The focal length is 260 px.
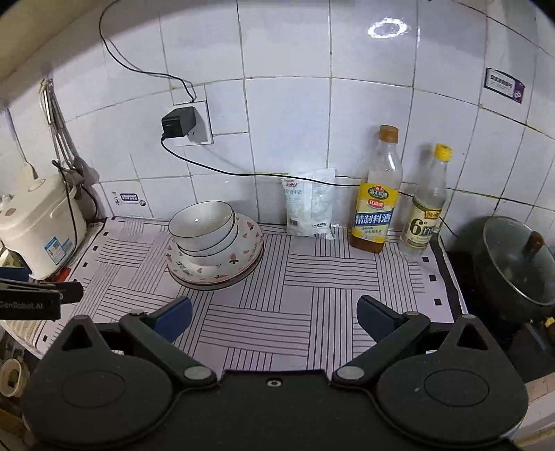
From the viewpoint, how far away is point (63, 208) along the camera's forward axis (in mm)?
496

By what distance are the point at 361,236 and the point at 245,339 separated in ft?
0.99

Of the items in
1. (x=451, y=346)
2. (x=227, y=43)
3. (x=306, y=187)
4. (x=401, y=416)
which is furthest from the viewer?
(x=306, y=187)

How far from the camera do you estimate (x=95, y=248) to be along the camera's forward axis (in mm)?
571

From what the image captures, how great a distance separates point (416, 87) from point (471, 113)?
13.4cm

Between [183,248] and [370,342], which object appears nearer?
[370,342]

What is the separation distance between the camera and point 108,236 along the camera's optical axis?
0.60 metres

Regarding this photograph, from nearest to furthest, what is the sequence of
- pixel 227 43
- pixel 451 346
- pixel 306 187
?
pixel 451 346, pixel 227 43, pixel 306 187

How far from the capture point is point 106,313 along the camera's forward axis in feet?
1.43

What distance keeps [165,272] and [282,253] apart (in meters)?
0.25

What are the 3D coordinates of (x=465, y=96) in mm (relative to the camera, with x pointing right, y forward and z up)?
(359, 324, 270)

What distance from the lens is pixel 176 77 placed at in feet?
1.29

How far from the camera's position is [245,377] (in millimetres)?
57

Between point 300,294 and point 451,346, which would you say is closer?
point 451,346

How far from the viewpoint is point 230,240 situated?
17.38 inches

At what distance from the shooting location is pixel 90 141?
1.644ft

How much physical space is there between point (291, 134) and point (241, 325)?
356 millimetres

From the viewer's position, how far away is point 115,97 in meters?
0.42

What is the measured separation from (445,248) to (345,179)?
30.0 cm

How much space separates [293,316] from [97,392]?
404 mm

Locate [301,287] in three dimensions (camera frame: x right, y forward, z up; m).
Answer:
(0.051, 0.470, -0.088)

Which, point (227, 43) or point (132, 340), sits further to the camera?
point (227, 43)

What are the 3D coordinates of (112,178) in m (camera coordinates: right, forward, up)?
(-0.432, 0.580, 0.165)
